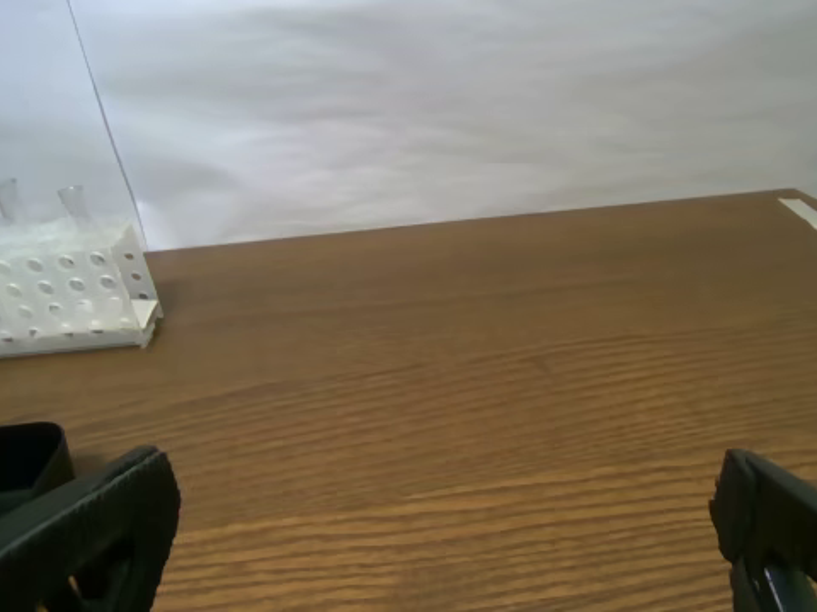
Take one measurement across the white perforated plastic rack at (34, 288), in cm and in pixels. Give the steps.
Real size ~ 10.1 cm
Edge pixels: (19, 224), (33, 353)
Apparent size = sqrt((33 - 19)**2 + (353 - 224)**2) = 130 px
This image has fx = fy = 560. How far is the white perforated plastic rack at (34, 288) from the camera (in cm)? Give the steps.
Distance = focal length * real size / apparent size = 560 * 10.1 / 130 = 43.5 cm
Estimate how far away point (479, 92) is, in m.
0.572
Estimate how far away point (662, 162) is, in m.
0.648
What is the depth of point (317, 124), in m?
0.564
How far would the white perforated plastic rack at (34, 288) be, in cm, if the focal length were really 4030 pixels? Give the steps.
Distance = focal length * real size / apparent size = 4030 * 10.1 / 130 = 313.1 cm
